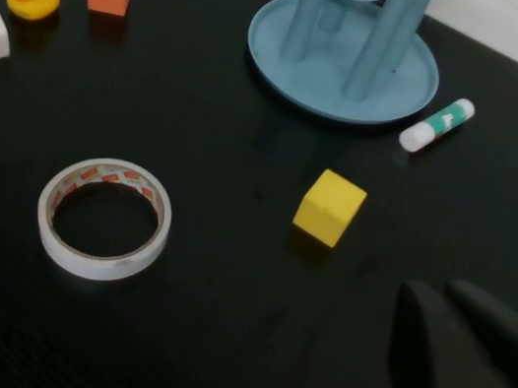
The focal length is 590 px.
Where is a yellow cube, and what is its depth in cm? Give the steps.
Location: (331, 203)
Endpoints: (311, 235), (346, 179)
Span in the image = √((346 − 311)² + (235 − 179)²) = 66 px
Actual span ≈ 4.7 cm
Distance from the camera = focal length × actual span ÷ span in the image = 590 × 4.7 ÷ 66 = 42.0 cm
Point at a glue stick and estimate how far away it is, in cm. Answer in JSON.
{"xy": [418, 136], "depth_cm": 49.3}
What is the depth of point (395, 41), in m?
0.542
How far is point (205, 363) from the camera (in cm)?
36.2
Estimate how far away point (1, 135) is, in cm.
44.4
